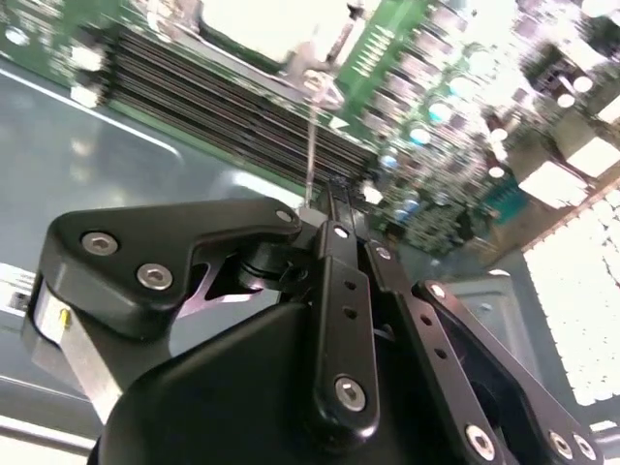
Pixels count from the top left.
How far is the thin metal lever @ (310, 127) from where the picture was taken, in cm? 19.7cm
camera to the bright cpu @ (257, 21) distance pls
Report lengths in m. 0.157m
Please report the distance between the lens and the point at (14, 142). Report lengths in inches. 7.1in
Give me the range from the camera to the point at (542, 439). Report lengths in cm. 7.6cm
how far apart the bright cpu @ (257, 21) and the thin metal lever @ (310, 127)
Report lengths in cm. 5.7cm
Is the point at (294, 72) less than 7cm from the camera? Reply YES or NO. NO
